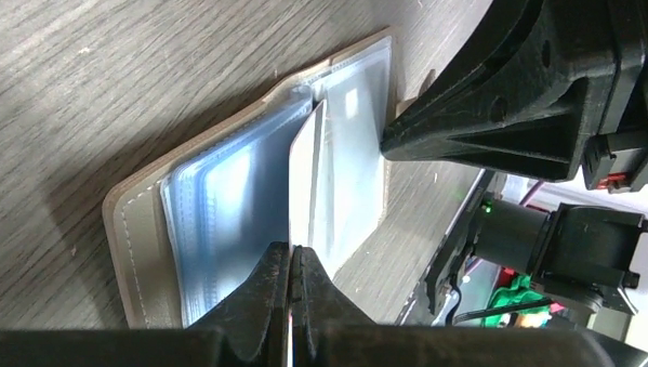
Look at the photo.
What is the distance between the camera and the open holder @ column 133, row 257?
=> It's 0.114 metres away.
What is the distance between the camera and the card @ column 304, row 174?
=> It's 0.164 metres away.
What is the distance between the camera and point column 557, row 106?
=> It's 0.145 metres away.
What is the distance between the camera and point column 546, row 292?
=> It's 0.418 metres away.
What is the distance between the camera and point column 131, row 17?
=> It's 0.101 metres away.
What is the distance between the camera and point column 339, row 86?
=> It's 0.176 metres away.
